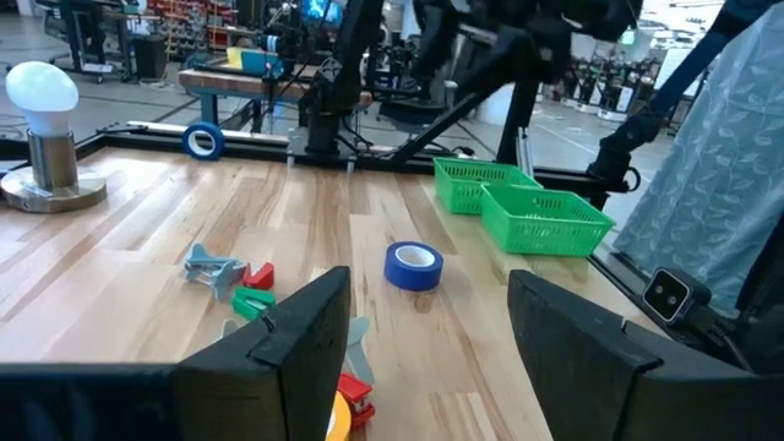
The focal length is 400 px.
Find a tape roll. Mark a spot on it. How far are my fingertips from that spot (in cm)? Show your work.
Where the fingertips would meet: at (431, 293), depth ~ 11.0 cm
Tape roll: at (414, 261), depth ~ 44.0 cm
Forward = object depth - fingertip depth = 44.0 - 11.0 = 33.0 cm
Right of the fingertips ~ 1.2 cm
Down from the fingertips ~ 2.2 cm
Total distance = sqrt(forward**2 + right**2 + down**2) = sqrt(33.0**2 + 1.2**2 + 2.2**2) = 33.1 cm
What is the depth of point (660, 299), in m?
0.42
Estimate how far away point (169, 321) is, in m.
0.33
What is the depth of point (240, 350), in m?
0.06
